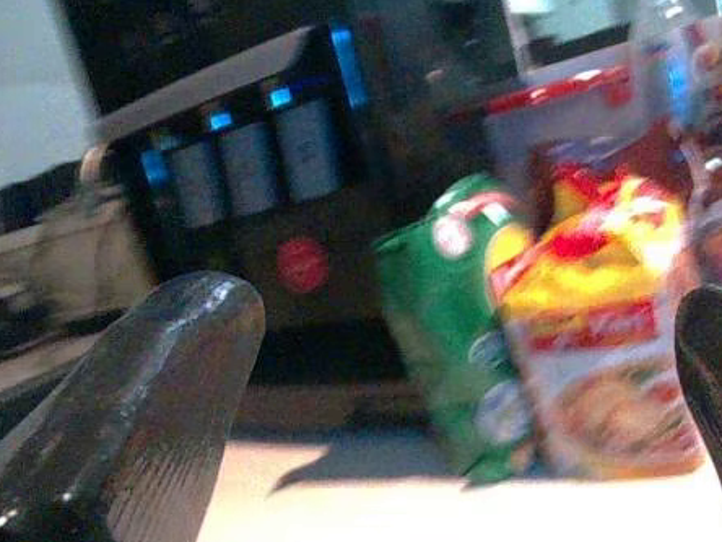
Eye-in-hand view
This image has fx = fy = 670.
dist pixel (521, 484) to pixel (612, 419)?
A) 1.2 in B) 5.2 in C) 10.7 in D) 2.5 in
Answer: D)
Need the farther of pixel (700, 409) and pixel (521, 484) from the camera.
A) pixel (521, 484) B) pixel (700, 409)
Answer: A)
Estimate depth: pixel (587, 435).
A) 5.6 in B) 12.8 in C) 8.5 in D) 3.7 in
Answer: B)
I want to know how far pixel (612, 419) is from the camera.
A) 12.6 in B) 22.0 in C) 38.4 in D) 7.2 in
Answer: A)
whats closer to the camera pixel (234, 380) or pixel (215, 91)
A) pixel (234, 380) B) pixel (215, 91)
Answer: A)
What's the distance to pixel (213, 72) from the camera position?
A) 11.1 in B) 18.9 in
Answer: B)
Any idea how far pixel (234, 380) is from pixel (213, 72)?
A) 16.8 in B) 31.8 in
Answer: A)
Can you estimate how far pixel (700, 409) is from pixel (587, 435)?
A) 3.4 in B) 9.9 in C) 4.8 in D) 6.9 in
Answer: B)
